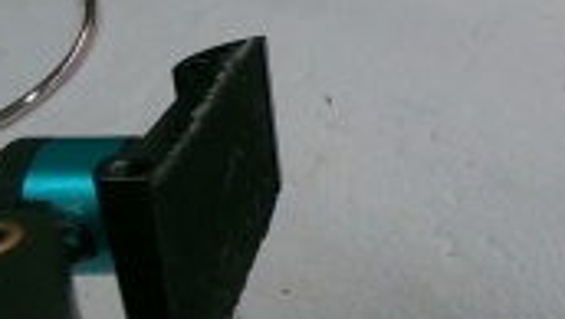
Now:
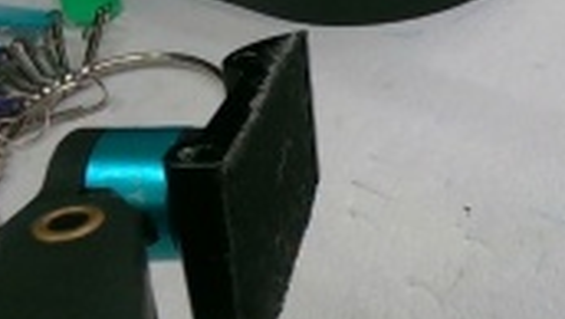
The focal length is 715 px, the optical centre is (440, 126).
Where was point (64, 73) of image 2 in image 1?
out of view
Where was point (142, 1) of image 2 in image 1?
out of view
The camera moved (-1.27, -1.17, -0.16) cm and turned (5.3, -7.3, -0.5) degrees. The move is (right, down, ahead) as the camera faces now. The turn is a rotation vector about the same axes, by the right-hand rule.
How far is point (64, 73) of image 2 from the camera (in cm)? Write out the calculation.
Same point in image 1: out of view, so can't triangulate
Depth by eye ≈ 25.3 cm
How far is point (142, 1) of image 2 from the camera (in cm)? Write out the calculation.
Same point in image 1: out of view, so can't triangulate
Depth by eye ≈ 29.4 cm
